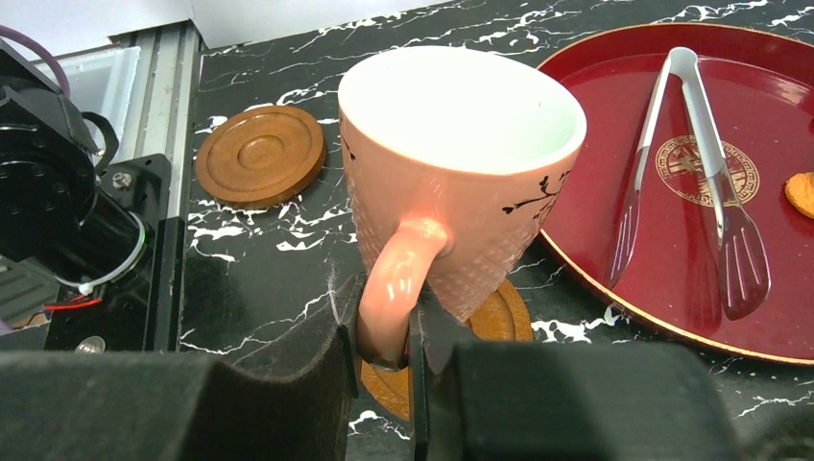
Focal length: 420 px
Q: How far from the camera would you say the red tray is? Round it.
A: Approximately 36 centimeters.
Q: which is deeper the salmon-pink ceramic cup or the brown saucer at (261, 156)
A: The brown saucer.
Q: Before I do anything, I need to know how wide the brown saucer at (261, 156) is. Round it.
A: Approximately 11 centimeters.
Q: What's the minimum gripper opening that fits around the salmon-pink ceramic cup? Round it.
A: Approximately 6 centimeters.
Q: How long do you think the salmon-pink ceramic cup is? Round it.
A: Approximately 10 centimeters.
